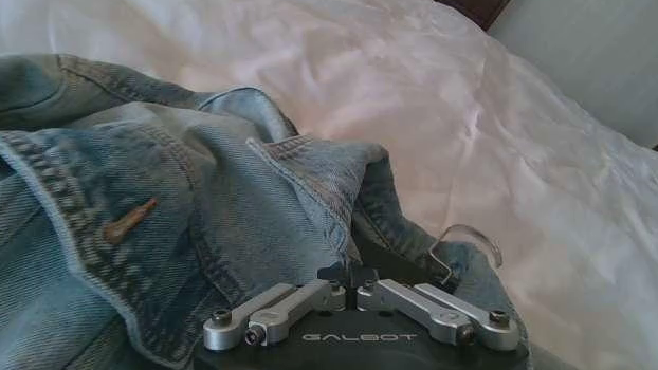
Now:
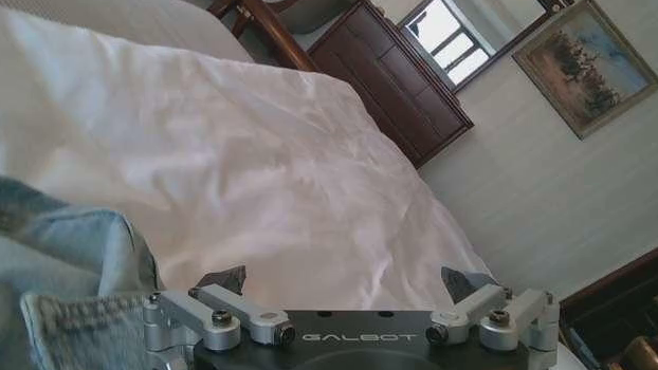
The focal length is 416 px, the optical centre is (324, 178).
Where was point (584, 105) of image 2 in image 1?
out of view
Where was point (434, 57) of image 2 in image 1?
out of view
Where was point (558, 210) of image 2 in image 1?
[657, 31]
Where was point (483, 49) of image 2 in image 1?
out of view
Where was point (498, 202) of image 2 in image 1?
[582, 44]
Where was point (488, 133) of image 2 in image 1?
out of view
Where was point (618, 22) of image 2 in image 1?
out of view
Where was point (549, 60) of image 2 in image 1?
out of view
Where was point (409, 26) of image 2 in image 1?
out of view
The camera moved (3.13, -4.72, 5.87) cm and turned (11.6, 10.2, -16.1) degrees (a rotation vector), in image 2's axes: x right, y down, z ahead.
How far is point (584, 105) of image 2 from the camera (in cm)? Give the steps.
Same point in image 1: out of view, so can't triangulate
Depth by eye ≈ 285.8 cm
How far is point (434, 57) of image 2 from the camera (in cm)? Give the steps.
Same point in image 1: out of view, so can't triangulate
Depth by eye ≈ 304.3 cm
